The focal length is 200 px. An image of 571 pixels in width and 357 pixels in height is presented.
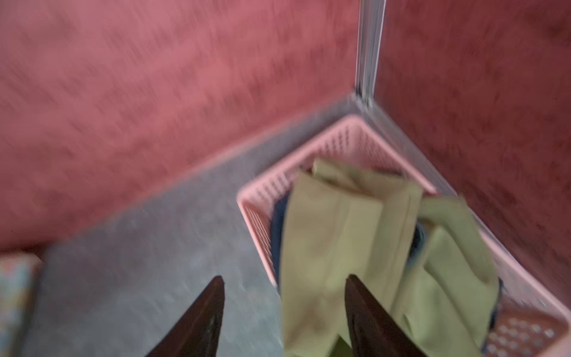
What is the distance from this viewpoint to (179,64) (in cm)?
33.9

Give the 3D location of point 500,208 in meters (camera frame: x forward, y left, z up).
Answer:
(0.304, -0.332, -0.047)

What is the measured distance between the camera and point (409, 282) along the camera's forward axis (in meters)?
0.23

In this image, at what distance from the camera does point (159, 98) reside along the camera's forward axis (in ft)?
1.21

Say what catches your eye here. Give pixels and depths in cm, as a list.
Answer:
- denim skirt (278, 225): 32.8 cm
- olive skirt (334, 241): 22.1 cm
- pink basket (262, 210): 39.8 cm

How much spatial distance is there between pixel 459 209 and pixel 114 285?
0.66 metres

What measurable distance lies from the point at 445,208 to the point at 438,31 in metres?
0.23

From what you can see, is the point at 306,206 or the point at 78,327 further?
the point at 78,327

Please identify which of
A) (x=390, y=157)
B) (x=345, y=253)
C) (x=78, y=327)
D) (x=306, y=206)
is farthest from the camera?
(x=78, y=327)

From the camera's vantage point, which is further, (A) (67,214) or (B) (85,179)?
(A) (67,214)

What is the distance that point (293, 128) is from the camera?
52.0 centimetres

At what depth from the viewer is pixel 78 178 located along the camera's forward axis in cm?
43.4

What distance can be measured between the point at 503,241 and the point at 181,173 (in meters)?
0.66

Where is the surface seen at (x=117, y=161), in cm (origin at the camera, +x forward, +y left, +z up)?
(43.6, 35.7, 2.7)

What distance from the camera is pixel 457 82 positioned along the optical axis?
0.29 metres

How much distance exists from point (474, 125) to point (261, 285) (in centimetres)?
41.5

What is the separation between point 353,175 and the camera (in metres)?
0.29

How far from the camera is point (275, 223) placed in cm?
33.3
